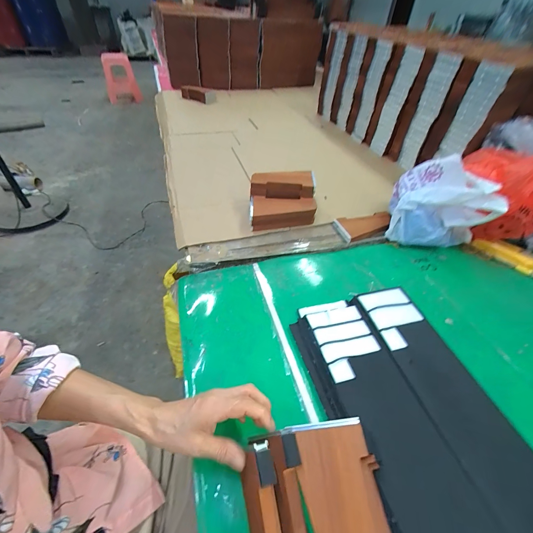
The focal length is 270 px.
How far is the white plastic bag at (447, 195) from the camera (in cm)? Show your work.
Edge pixels: (388, 205), (508, 205)
True span ≈ 26.1 cm
Span in the image = 508 − 388 = 120 px
Distance = focal length × true span / span in the image = 270 × 26.1 / 120 = 58.7 cm
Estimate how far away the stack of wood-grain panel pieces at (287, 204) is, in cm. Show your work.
Edge pixels: (250, 201), (316, 202)
True span ≈ 15.6 cm
Span in the image = √((316 − 250)² + (202 − 201)²) = 66 px
Distance = focal length × true span / span in the image = 270 × 15.6 / 66 = 63.8 cm
